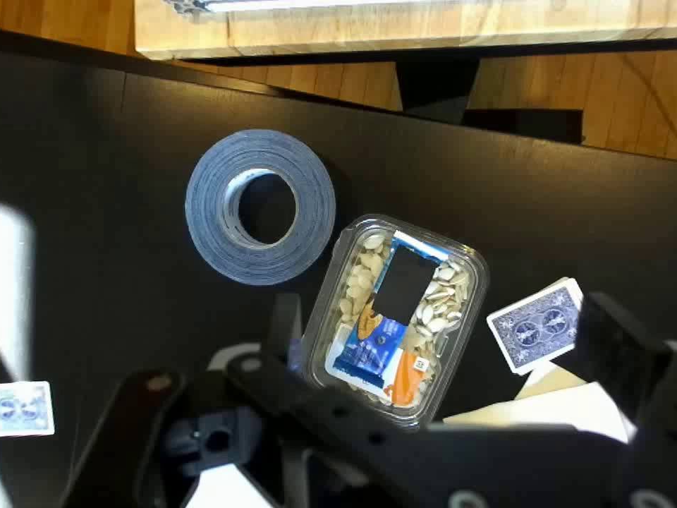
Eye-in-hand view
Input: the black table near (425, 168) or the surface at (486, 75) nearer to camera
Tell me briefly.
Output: Looks like the black table near (425, 168).
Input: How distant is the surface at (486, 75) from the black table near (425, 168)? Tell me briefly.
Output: Estimated: 0.874 metres.
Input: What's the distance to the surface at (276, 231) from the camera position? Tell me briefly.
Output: Maybe 0.564 metres.
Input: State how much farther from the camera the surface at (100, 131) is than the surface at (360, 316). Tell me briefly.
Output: Roughly 0.120 metres farther from the camera.
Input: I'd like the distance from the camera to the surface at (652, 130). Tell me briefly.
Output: 1.231 metres, roughly.
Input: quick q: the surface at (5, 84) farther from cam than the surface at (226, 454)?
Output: yes
